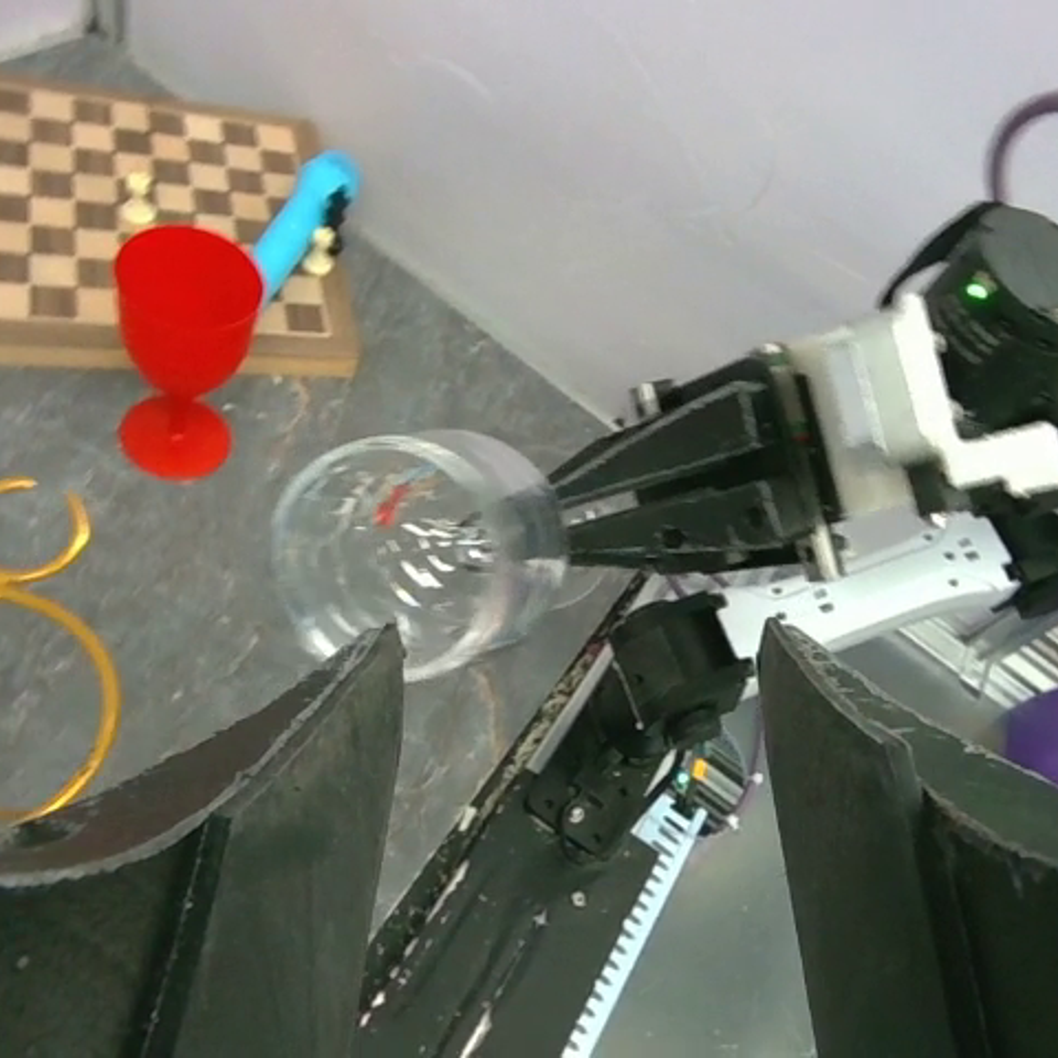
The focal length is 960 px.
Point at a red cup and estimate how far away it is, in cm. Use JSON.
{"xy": [186, 276], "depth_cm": 58.5}
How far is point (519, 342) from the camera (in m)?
0.875
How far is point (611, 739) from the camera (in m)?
0.668
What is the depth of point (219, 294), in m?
0.591
